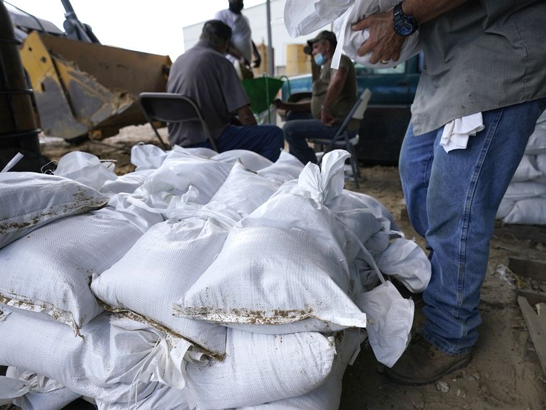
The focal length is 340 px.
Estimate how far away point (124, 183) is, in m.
1.504
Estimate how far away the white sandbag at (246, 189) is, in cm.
126.9
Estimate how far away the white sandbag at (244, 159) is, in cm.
182.4
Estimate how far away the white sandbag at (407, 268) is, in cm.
126.1
